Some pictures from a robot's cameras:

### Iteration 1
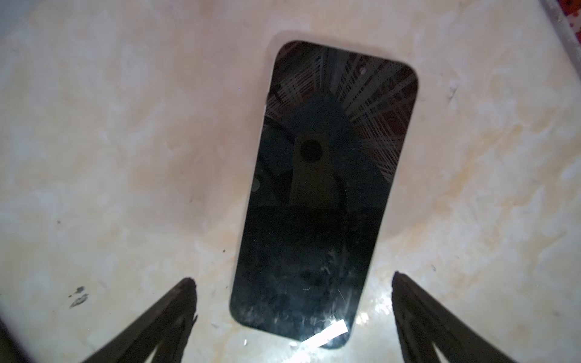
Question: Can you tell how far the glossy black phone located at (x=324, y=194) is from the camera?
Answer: 0.113 m.

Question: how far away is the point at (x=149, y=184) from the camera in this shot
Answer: 0.119 m.

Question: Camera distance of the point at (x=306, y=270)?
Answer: 0.118 m.

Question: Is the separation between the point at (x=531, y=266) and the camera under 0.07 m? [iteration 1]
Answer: No.


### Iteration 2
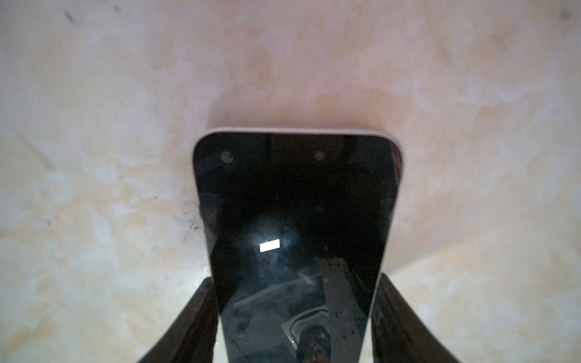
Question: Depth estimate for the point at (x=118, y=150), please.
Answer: 0.078 m.

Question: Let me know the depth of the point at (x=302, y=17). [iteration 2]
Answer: 0.063 m.

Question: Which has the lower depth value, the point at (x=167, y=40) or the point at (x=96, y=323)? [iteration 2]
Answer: The point at (x=167, y=40).


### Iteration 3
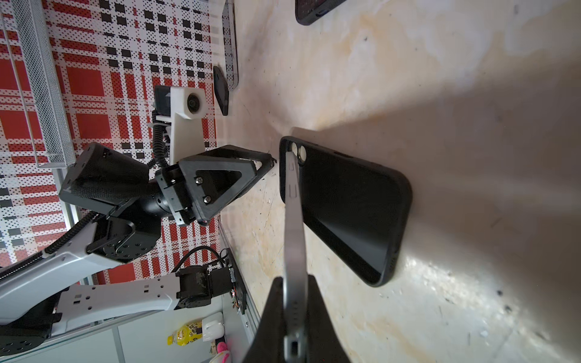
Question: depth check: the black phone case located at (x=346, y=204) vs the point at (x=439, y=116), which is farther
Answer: The black phone case located at (x=346, y=204).

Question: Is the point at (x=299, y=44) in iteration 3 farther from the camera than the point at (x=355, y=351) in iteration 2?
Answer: Yes.

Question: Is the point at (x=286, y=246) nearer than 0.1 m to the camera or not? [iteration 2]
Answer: Yes.

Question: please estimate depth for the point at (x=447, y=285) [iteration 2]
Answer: 0.100 m.

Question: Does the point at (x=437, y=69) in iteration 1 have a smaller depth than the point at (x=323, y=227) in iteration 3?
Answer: Yes.

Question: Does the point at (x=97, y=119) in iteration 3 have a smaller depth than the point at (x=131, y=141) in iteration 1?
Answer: No.

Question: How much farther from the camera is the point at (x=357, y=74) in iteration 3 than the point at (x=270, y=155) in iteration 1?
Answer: 0.026 m.

